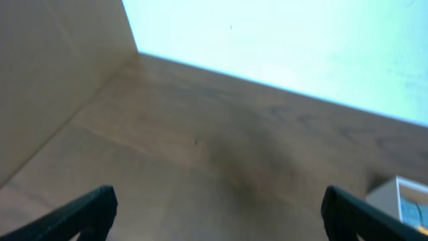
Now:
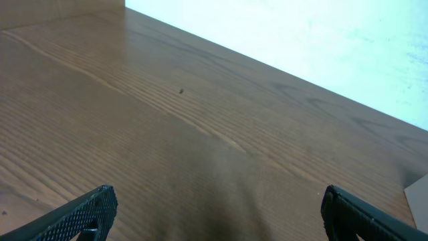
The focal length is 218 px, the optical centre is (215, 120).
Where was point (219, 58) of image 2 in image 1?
[222, 92]
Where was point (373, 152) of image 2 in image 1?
[349, 163]
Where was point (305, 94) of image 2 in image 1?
[297, 112]
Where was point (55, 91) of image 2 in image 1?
[118, 166]
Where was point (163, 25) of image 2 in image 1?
[172, 64]
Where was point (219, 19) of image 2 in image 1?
[216, 54]
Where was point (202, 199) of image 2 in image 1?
[218, 229]
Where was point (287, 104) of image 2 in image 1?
[280, 130]
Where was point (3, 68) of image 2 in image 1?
[85, 155]
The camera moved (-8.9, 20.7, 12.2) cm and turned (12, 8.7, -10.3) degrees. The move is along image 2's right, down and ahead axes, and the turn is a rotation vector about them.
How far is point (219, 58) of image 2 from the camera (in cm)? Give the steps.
In image 1: (222, 92)
Lens distortion: small
With the camera's turn undone = (222, 92) rotated by (-12, -8.7, 10.3) degrees = (190, 136)
Parallax in y = 136 - 58 = 78 px
Pixels from centre = 136 - 120 = 16 px
Depth = (focal length * move down - pixels from centre * move ahead) / parallax = (218 * 20.7 - 16 * 12.2) / 78 = (4512.6 - 195.2) / 78 = 4317.4 / 78 = 55.4 cm
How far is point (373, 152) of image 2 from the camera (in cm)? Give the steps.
In image 1: (349, 163)
Lens distortion: small
With the camera's turn undone = (349, 163) rotated by (-12, -8.7, 10.3) degrees = (301, 229)
Parallax in y = 229 - 152 = 77 px
Pixels from centre = 229 - 120 = 109 px
Depth = (focal length * move down - pixels from centre * move ahead) / parallax = (218 * 20.7 - 109 * 12.2) / 77 = (4512.6 - 1329.8) / 77 = 3182.8 / 77 = 41.3 cm
